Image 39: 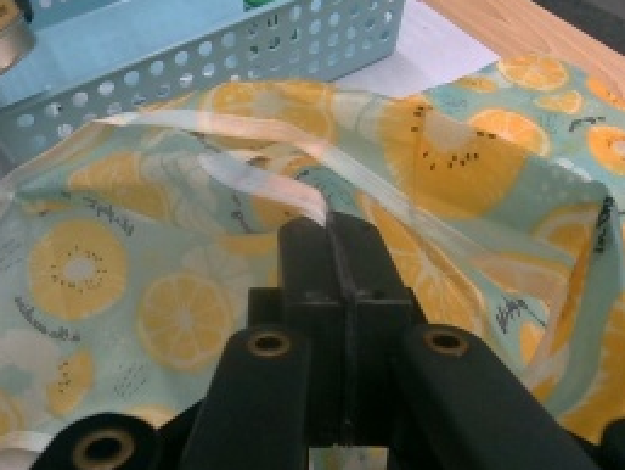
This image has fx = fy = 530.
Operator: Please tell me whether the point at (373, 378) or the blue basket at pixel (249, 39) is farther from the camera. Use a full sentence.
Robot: Given the point at (373, 378) and the blue basket at pixel (249, 39), the farther one from the lens is the blue basket at pixel (249, 39).
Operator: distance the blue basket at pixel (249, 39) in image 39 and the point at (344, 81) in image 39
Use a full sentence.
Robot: The segment joining the blue basket at pixel (249, 39) in image 39 and the point at (344, 81) in image 39 has a length of 3.8 in.
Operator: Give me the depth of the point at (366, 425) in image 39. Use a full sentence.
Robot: The point at (366, 425) in image 39 has a depth from the camera of 3.3 in.
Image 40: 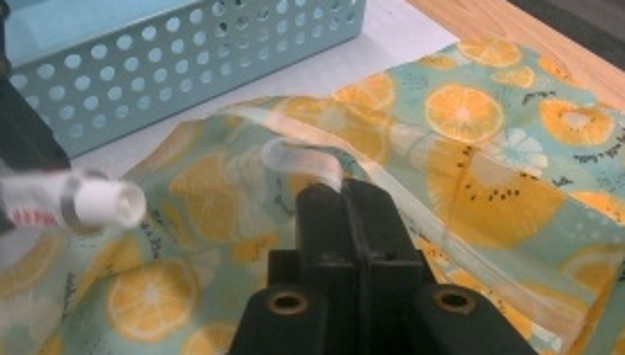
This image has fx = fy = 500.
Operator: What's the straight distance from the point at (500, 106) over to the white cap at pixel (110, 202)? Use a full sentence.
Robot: Measured in 3D, the distance from the point at (500, 106) to the white cap at pixel (110, 202) is 10.5 in.
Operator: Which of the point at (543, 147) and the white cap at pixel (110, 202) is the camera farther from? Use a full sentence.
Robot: Checking the point at (543, 147) against the white cap at pixel (110, 202), the farther from the camera turns out to be the point at (543, 147).
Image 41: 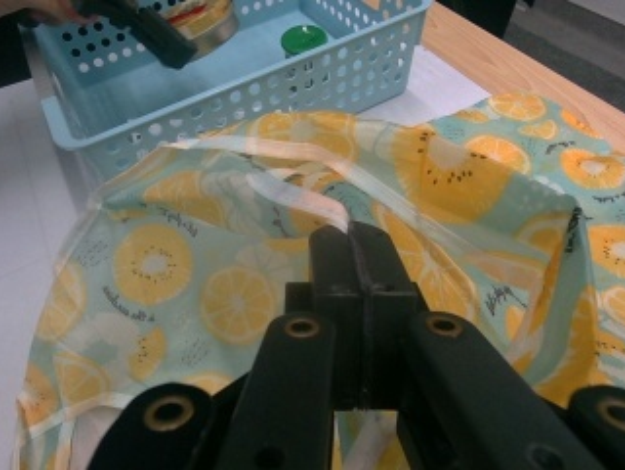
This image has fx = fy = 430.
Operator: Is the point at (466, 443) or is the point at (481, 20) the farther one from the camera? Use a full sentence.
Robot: Of the point at (466, 443) and the point at (481, 20), the one with the larger depth is the point at (481, 20).
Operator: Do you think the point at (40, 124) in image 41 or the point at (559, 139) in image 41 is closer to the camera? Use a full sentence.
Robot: Of the point at (40, 124) in image 41 and the point at (559, 139) in image 41, the lower depth value goes to the point at (559, 139) in image 41.
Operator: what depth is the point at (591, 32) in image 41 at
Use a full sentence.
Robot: The point at (591, 32) in image 41 has a depth from the camera of 60.5 in.
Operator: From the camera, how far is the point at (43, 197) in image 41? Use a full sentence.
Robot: The point at (43, 197) in image 41 has a depth from the camera of 13.7 in.
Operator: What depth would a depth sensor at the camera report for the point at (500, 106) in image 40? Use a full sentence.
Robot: The point at (500, 106) in image 40 sits 13.0 in from the camera.
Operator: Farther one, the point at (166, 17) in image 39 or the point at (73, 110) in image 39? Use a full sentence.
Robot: Checking the point at (166, 17) in image 39 against the point at (73, 110) in image 39, the farther from the camera turns out to be the point at (166, 17) in image 39.
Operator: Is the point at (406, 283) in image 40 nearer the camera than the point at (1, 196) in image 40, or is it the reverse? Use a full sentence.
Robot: From the camera's viewpoint, the closer of the point at (406, 283) in image 40 and the point at (1, 196) in image 40 is the point at (406, 283) in image 40.
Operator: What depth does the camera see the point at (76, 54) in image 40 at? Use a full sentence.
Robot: The point at (76, 54) in image 40 sits 10.3 in from the camera.
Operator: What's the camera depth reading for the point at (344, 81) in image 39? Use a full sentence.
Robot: The point at (344, 81) in image 39 appears at a camera distance of 14.9 in.
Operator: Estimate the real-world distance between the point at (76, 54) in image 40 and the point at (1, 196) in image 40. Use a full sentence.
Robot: distance from the point at (76, 54) in image 40 to the point at (1, 196) in image 40 is roughly 5.3 in
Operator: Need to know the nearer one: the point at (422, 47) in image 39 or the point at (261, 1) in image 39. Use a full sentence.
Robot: In the depth comparison of the point at (422, 47) in image 39 and the point at (261, 1) in image 39, the closer one is the point at (261, 1) in image 39.
